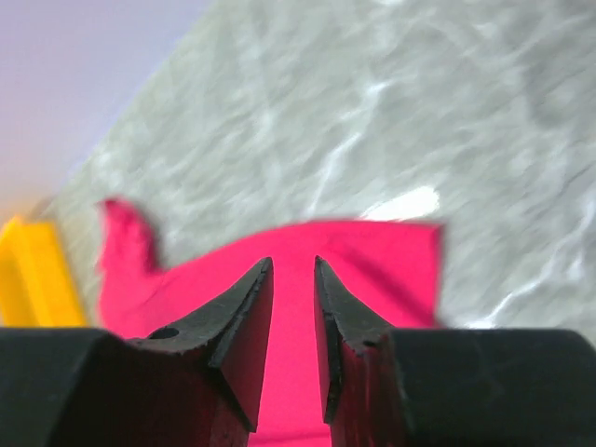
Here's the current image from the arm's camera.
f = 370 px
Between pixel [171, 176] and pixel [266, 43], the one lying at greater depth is pixel [171, 176].
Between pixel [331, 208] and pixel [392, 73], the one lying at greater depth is pixel [331, 208].
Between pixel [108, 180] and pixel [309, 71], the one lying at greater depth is pixel [108, 180].
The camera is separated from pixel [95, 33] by thirty-eight centimetres.
